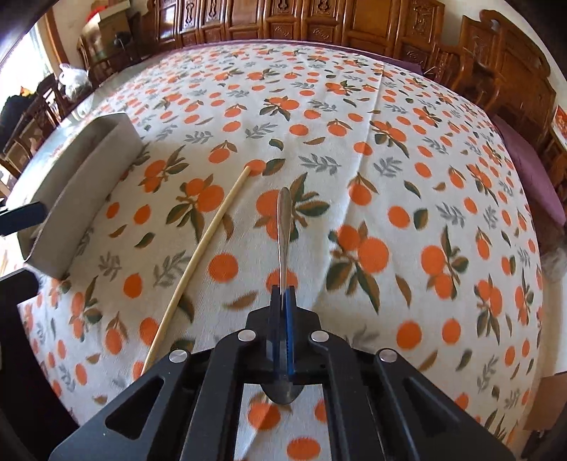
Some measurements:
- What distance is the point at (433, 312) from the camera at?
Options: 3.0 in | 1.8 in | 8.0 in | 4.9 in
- 4.9 in
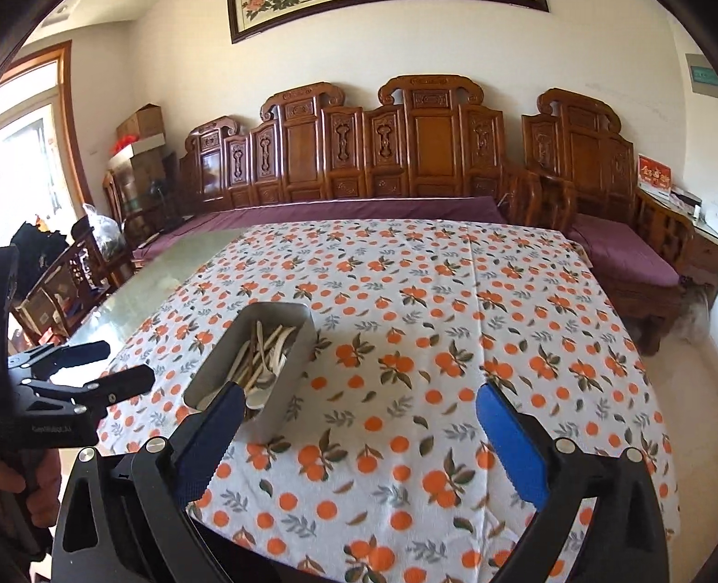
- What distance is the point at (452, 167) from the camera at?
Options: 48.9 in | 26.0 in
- 48.9 in
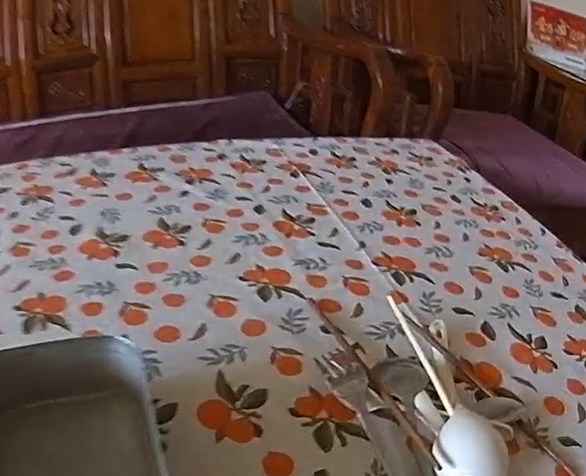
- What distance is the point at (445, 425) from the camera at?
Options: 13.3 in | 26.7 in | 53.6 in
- 13.3 in
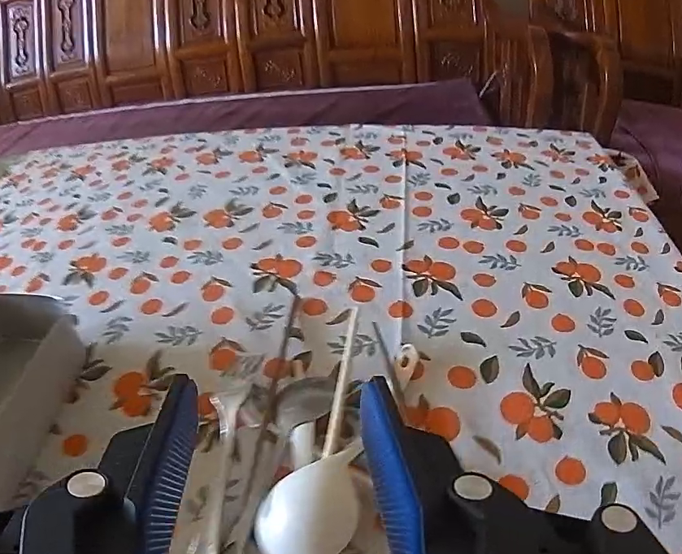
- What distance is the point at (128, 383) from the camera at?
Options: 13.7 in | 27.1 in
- 13.7 in
